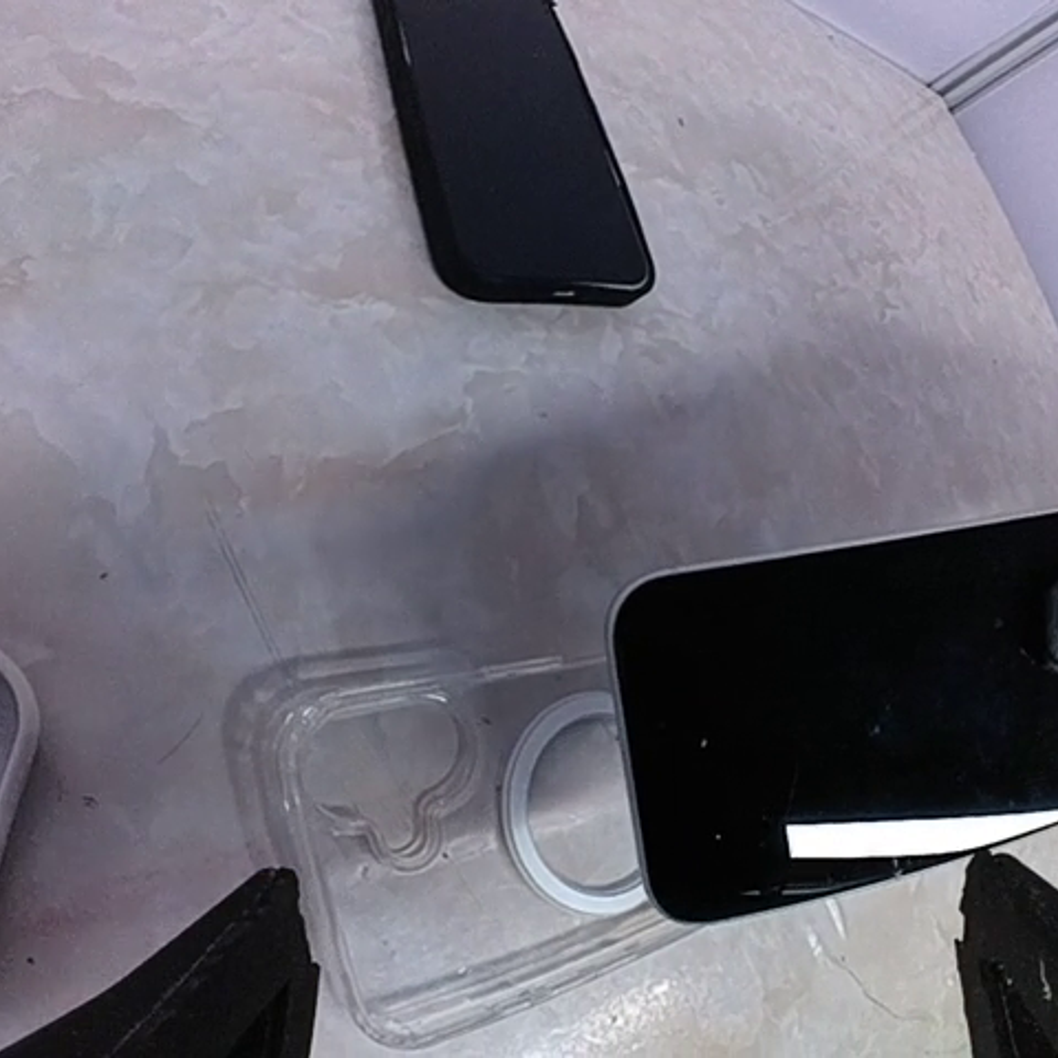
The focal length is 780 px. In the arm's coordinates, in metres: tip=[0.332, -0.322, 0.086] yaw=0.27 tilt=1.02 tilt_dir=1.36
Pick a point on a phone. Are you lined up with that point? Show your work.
Phone: at (530, 219)
Going straight down, the gripper lands at: (415, 883)
Gap right in the image: about 0.013 m
Gap up in the image: about 0.179 m
Image right, in the arm's axes = (cos(yaw), sin(yaw)) = (cos(0.27), sin(0.27)) = (0.964, 0.267)
Image up, in the arm's axes = (-sin(yaw), cos(yaw)) = (-0.267, 0.964)
Move = gap right * image right + gap up * image up = 0.013 * (0.964, 0.267) + 0.179 * (-0.267, 0.964) = (-0.035, 0.176) m
Goal = tip + move = (0.332, -0.322) + (-0.035, 0.176) = (0.297, -0.146) m
Length of the move = sqrt((-0.035)^2 + 0.176^2) = 0.179 m
Lined up (within 0.02 m)? 0.179 >= 0.02, so no
